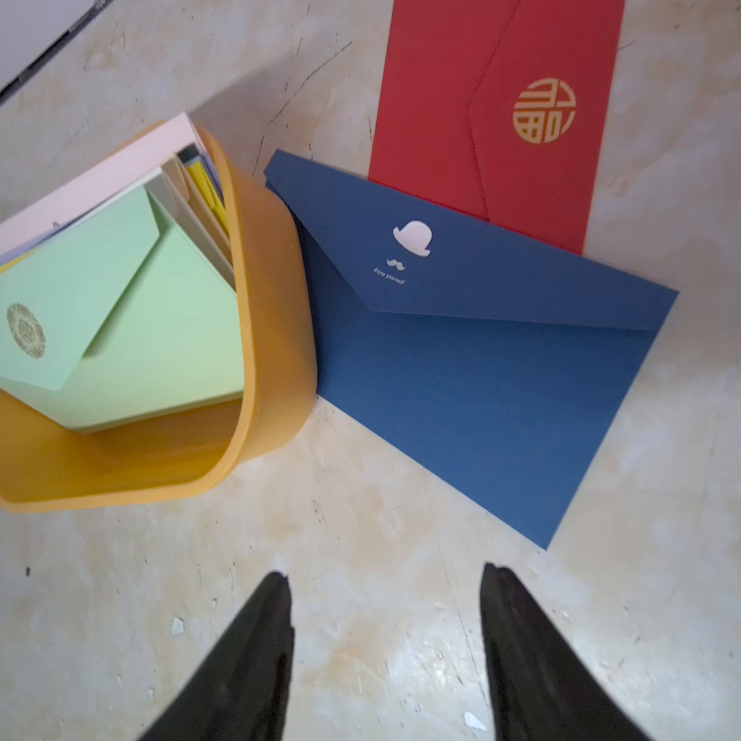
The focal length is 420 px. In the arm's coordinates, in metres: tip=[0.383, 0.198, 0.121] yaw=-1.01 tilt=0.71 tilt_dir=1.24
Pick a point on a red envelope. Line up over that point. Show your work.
Red envelope: pixel (498, 70)
Going straight down, the gripper lands at: (499, 491)
Offset right in the picture: about 0.001 m
Offset up in the picture: about 0.182 m
Picture right, in the arm's axes = (cos(yaw), sin(yaw)) = (cos(-1.01), sin(-1.01)) = (0.532, -0.847)
Picture up, in the arm's axes = (-sin(yaw), cos(yaw)) = (0.847, 0.532)
Move = offset right * picture right + offset up * picture up = 0.001 * (0.532, -0.847) + 0.182 * (0.847, 0.532) = (0.155, 0.096) m
New position = tip + move = (0.383, 0.198) + (0.155, 0.096) = (0.538, 0.294) m
Length of the move = sqrt(0.155^2 + 0.096^2) = 0.182 m
Lined up already (within 0.02 m)? 0.182 >= 0.02, so no
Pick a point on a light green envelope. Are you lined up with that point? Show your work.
Light green envelope: pixel (102, 330)
Going straight down, the gripper lands at: (499, 491)
Offset right in the picture: about -0.182 m
Offset up in the picture: about 0.069 m
Picture right, in the arm's axes = (cos(yaw), sin(yaw)) = (cos(-1.01), sin(-1.01)) = (0.532, -0.847)
Picture up, in the arm's axes = (-sin(yaw), cos(yaw)) = (0.847, 0.532)
Move = offset right * picture right + offset up * picture up = -0.182 * (0.532, -0.847) + 0.069 * (0.847, 0.532) = (-0.038, 0.191) m
New position = tip + move = (0.383, 0.198) + (-0.038, 0.191) = (0.345, 0.389) m
Length of the move = sqrt((-0.038)^2 + 0.191^2) = 0.195 m
Lined up (within 0.02 m)? 0.195 >= 0.02, so no
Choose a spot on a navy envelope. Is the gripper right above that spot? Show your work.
Navy envelope: pixel (481, 346)
Going straight down, the gripper lands at: (499, 491)
Offset right in the picture: about -0.007 m
Offset up in the picture: about 0.062 m
Picture right, in the arm's axes = (cos(yaw), sin(yaw)) = (cos(-1.01), sin(-1.01)) = (0.532, -0.847)
Picture up, in the arm's axes = (-sin(yaw), cos(yaw)) = (0.847, 0.532)
Move = offset right * picture right + offset up * picture up = -0.007 * (0.532, -0.847) + 0.062 * (0.847, 0.532) = (0.049, 0.039) m
New position = tip + move = (0.383, 0.198) + (0.049, 0.039) = (0.432, 0.237) m
Length of the move = sqrt(0.049^2 + 0.039^2) = 0.063 m
Lined up (within 0.02 m)? 0.063 >= 0.02, so no
